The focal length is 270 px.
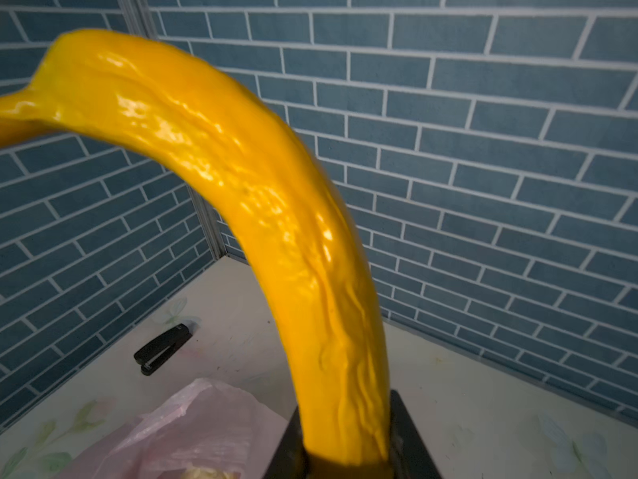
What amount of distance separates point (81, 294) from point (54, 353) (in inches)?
4.68

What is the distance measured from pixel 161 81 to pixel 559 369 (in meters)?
0.707

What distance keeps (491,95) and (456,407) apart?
19.54 inches

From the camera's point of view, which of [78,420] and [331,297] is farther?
[78,420]

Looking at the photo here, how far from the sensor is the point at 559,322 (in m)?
0.433

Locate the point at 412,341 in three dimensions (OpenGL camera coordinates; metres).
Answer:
(0.215, -0.221, -0.592)

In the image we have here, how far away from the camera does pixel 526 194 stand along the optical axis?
0.372 metres

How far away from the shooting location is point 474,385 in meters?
0.505

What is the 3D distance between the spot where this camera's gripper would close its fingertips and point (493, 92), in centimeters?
40.7

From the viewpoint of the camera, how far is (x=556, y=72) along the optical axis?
0.977 ft

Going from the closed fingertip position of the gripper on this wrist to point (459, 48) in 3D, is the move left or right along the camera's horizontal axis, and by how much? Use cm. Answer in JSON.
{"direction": "right", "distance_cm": 17.4}

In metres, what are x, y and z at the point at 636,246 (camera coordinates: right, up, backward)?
(0.437, -0.008, -0.326)

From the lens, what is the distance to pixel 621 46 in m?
0.263

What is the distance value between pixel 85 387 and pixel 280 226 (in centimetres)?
72.6

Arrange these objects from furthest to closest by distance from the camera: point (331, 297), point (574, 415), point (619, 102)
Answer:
point (574, 415) → point (619, 102) → point (331, 297)

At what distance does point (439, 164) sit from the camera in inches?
16.49

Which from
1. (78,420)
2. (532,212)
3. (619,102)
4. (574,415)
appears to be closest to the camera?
(619,102)

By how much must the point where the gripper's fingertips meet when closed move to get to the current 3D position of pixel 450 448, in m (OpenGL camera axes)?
(0.218, -0.282, -0.337)

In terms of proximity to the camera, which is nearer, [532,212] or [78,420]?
[532,212]

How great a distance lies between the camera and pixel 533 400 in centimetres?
47.3

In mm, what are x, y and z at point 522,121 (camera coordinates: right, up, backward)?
(270, 146, -335)

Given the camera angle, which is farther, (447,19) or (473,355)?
(473,355)

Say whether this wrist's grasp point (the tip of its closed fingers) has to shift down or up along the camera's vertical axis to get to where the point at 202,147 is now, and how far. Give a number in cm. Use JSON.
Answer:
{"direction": "up", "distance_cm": 7.3}

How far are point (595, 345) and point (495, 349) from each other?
0.542 feet

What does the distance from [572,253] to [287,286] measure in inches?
19.72

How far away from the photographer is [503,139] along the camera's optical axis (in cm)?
35.6

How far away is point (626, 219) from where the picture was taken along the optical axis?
0.320 meters
